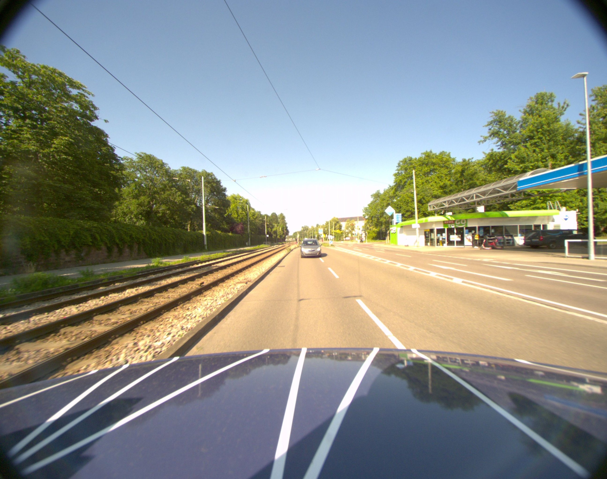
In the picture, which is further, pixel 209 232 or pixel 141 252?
pixel 209 232

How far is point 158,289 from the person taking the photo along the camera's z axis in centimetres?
811

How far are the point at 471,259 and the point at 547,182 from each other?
21.9 feet

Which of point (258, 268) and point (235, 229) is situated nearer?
point (258, 268)

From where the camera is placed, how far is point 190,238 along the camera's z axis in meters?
25.7

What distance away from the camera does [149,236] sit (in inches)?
752

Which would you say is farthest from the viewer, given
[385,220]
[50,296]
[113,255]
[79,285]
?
[385,220]

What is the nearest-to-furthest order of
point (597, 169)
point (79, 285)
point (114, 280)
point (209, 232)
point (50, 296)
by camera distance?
point (50, 296) < point (79, 285) < point (114, 280) < point (597, 169) < point (209, 232)

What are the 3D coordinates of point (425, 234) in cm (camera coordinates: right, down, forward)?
(1702, -97, 3011)

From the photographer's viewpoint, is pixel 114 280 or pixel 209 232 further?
pixel 209 232

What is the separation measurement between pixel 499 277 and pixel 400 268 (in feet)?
12.3

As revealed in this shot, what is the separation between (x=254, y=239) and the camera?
60438mm

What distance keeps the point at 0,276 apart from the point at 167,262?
739 centimetres

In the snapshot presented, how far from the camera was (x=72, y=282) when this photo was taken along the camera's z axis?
860cm

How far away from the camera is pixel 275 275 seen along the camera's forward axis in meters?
10.3

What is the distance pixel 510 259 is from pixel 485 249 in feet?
29.7

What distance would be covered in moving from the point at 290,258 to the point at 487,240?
2250 cm

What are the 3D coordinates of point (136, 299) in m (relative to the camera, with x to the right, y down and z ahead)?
(-4.75, 1.64, 6.03)

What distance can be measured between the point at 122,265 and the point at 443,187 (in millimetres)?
59339

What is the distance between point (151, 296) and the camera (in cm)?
668

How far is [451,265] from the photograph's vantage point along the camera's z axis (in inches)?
455

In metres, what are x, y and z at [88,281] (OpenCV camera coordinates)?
(-9.07, 1.67, 8.96)

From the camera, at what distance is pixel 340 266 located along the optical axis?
12.3 m
